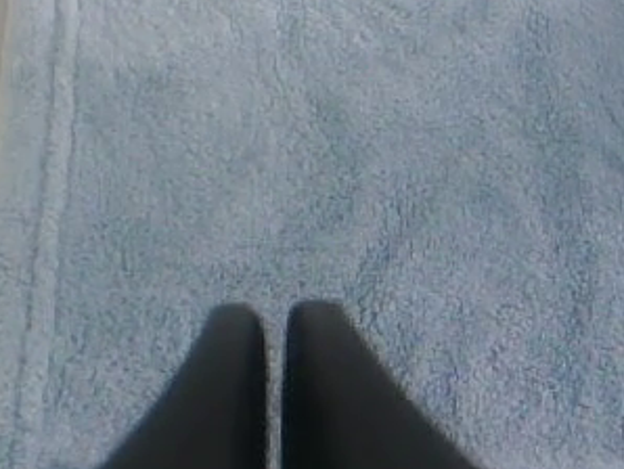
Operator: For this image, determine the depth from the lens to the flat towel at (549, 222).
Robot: approx. 295 mm
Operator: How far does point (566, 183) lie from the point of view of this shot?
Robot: approx. 301 mm
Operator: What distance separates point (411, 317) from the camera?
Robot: approx. 274 mm
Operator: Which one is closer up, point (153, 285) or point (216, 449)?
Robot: point (216, 449)
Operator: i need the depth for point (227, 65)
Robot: approx. 293 mm
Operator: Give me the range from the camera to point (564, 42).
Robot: approx. 322 mm
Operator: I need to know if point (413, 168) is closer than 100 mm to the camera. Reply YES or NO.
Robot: NO
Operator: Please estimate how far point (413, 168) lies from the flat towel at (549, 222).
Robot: approx. 41 mm
